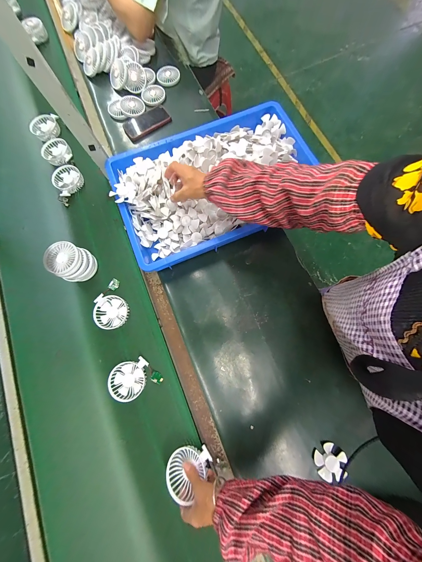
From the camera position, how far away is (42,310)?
0.534m

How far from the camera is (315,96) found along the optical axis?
1504 millimetres

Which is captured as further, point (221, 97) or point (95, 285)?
point (221, 97)

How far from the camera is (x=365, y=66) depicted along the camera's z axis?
1.519 meters

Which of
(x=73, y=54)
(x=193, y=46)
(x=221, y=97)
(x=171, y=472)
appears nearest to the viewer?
(x=171, y=472)

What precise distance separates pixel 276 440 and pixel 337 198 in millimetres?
539

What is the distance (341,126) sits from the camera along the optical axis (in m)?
1.444

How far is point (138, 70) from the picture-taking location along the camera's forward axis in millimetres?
706

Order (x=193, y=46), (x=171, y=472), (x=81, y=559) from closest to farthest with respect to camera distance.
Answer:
(x=171, y=472), (x=81, y=559), (x=193, y=46)

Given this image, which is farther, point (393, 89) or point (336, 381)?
point (393, 89)

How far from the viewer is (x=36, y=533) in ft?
1.264

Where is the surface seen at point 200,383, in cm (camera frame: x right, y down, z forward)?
(-2.5, 25.6, 48.9)

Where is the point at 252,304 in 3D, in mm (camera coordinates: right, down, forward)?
(117, 66, 544)

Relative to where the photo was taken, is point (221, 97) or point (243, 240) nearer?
point (243, 240)

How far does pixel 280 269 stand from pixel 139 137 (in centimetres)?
66.5

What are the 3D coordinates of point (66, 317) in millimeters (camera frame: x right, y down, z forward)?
(-413, 104, 560)

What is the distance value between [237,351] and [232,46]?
2455 mm

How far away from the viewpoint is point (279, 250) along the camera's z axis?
0.569 m

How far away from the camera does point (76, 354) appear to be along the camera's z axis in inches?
20.99

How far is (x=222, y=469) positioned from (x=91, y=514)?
0.440 metres

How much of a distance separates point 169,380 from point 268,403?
255 mm

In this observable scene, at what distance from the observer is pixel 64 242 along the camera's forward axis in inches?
19.61

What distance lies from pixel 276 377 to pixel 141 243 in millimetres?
501
